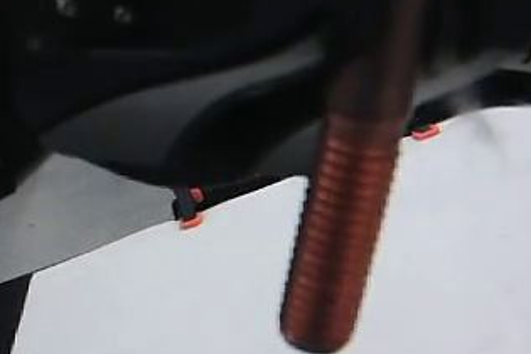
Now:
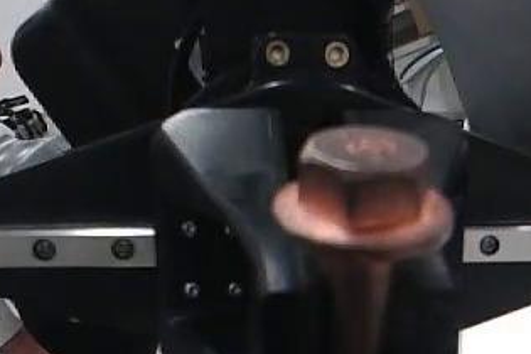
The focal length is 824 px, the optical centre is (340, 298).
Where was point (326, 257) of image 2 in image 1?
moved
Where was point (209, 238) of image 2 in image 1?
moved
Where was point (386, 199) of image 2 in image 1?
moved
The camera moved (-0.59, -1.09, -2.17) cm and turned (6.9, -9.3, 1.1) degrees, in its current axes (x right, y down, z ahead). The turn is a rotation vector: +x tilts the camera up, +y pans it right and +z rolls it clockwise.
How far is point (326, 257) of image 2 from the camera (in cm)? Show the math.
Match in image 1: it moved, so can't triangulate
Estimated depth: about 9.2 cm
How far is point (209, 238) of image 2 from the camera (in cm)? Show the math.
Match in image 1: it moved, so can't triangulate
Estimated depth: about 14.1 cm
